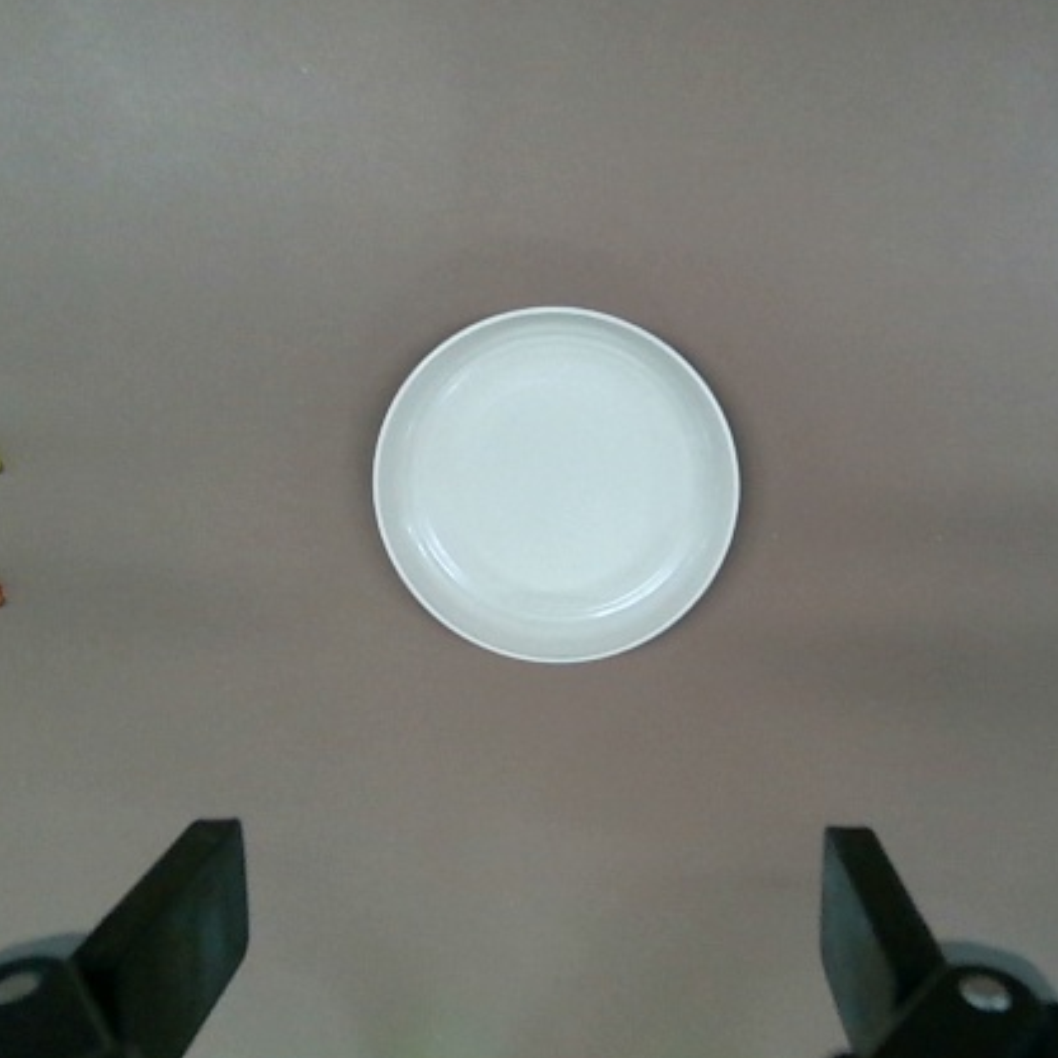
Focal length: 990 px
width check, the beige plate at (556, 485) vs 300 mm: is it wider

No.

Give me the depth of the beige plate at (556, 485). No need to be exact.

Maybe 0.55 m.

